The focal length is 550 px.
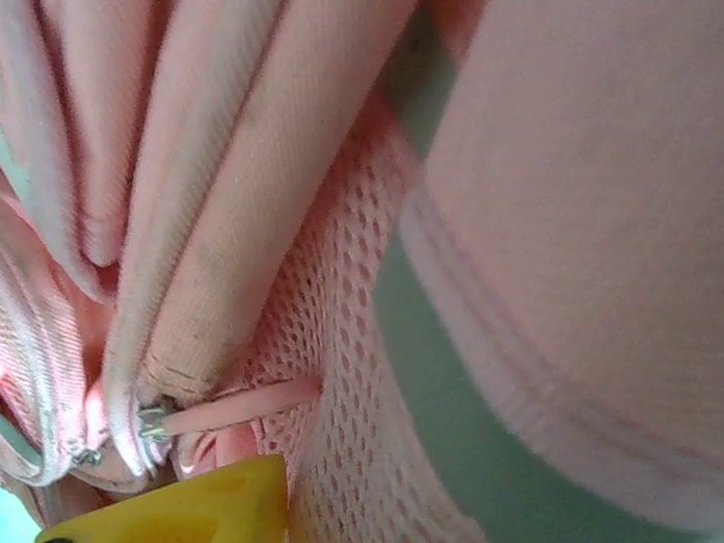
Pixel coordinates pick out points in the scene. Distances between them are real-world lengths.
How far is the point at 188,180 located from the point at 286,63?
22mm

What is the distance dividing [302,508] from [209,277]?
37 millimetres

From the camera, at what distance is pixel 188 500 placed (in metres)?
0.073

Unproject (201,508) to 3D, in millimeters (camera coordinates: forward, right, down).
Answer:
(71, -21, 31)

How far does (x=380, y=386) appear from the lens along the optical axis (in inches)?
2.61

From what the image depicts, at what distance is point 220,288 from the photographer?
0.085m

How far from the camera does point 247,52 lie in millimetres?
63

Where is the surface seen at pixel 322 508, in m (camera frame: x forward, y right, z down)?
(0.074, -0.005, 0.032)

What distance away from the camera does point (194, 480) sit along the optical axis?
7.8cm

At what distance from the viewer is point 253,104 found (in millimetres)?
68

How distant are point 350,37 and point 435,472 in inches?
1.90

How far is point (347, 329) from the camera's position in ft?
0.238

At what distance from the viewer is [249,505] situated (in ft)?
0.232

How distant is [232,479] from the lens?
79 millimetres

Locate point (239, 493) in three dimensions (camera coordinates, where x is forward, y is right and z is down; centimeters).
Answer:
(7.4, -1.7, 3.1)
